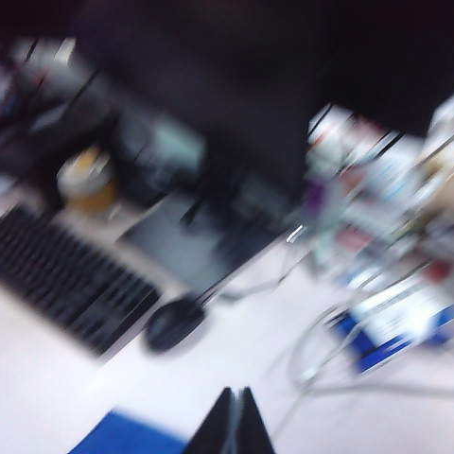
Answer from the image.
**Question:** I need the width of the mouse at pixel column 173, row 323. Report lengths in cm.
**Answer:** 6.1 centimetres

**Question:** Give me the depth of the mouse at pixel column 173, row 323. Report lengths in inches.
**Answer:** 26.1 inches

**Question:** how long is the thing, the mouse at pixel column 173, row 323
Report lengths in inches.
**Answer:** 4.2 inches

